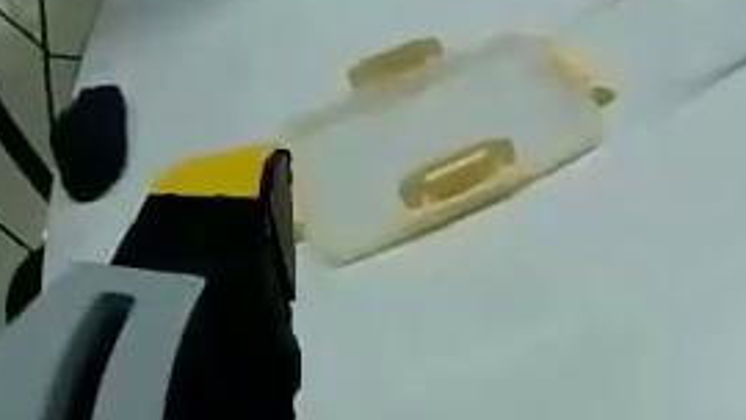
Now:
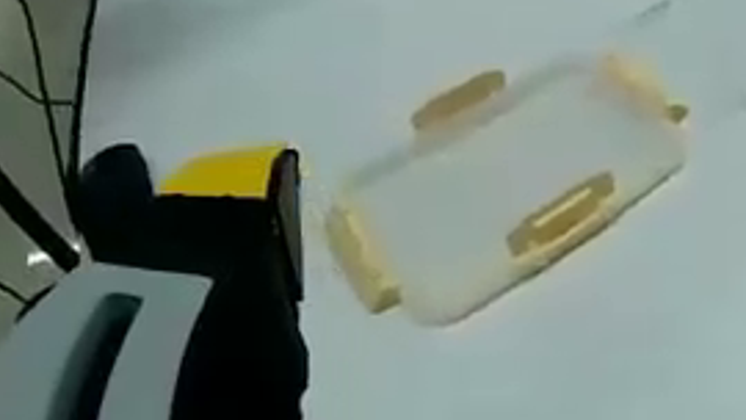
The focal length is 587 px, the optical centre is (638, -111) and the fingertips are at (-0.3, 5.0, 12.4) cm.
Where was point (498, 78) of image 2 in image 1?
[434, 46]
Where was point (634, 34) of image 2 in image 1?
[579, 22]
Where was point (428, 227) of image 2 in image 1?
[345, 174]
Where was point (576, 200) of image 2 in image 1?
[469, 160]
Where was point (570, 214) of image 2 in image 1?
[464, 173]
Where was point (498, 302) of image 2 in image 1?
[399, 249]
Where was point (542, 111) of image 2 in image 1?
[478, 83]
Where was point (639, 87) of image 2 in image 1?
[571, 70]
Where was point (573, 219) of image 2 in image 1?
[470, 179]
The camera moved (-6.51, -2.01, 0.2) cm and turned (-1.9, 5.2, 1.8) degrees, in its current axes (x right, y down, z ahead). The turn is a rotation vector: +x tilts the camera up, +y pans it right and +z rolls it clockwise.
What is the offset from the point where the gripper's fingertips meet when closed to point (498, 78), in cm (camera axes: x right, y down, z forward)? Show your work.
Same point in image 1: (434, 46)
Lens distortion: noticeable, but triangulation still works here
Without the rotation = (434, 46) rotated by (1.9, -5.2, -1.8) degrees = (379, 38)
Shift in x = 379 - 498 = -119 px
Pixels from centre = 379 - 638 = -259 px
Depth = (focal length * move right - pixels from centre * move ahead) / shift = (587 * (-6.51) - (-259) * 0.2) / (-119) = (-3821.37 - (-51.8)) / (-119) = -3769.57 / (-119) = 31.7 cm
Right of the camera: about -8.0 cm
Down from the camera: about 10.8 cm
Offset = (right, down, depth) - fingertips = (-8.0, 10.8, 31.7) - (-0.3, 5.0, 12.4) = (-7.7, 5.8, 19.3) cm
Between the fingers? no
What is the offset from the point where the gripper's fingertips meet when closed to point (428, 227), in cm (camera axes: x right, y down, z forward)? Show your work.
Same point in image 1: (345, 174)
Lens distortion: too large to triangulate
Estimated depth: about 24.7 cm
Right of the camera: about -10.6 cm
Down from the camera: about 17.0 cm
Offset = (right, down, depth) - fingertips = (-10.6, 17.0, 24.7) - (-0.3, 5.0, 12.4) = (-10.3, 12.0, 12.3) cm
Between the fingers? no
